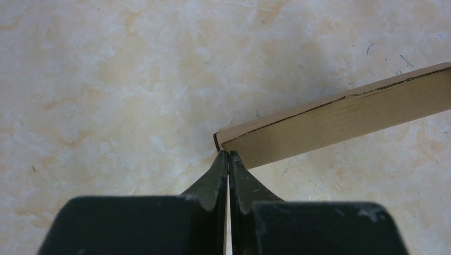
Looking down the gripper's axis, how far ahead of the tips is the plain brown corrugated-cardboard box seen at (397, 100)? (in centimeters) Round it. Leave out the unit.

3

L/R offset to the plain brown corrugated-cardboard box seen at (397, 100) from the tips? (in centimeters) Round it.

right: 11

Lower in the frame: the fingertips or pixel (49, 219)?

pixel (49, 219)

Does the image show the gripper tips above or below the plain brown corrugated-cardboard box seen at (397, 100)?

below

